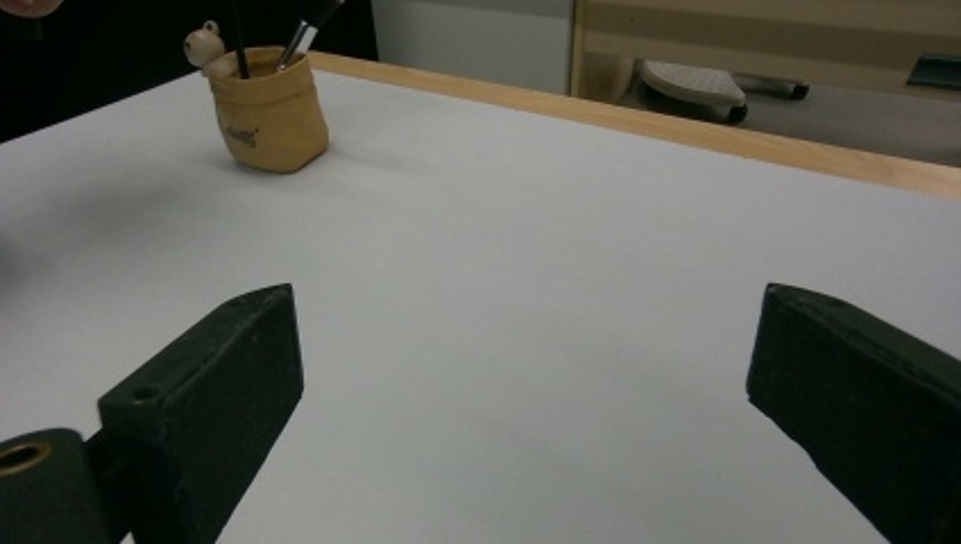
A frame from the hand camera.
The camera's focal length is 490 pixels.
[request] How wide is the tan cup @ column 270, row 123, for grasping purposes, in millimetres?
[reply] 78
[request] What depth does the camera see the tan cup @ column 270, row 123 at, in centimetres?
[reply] 36.6
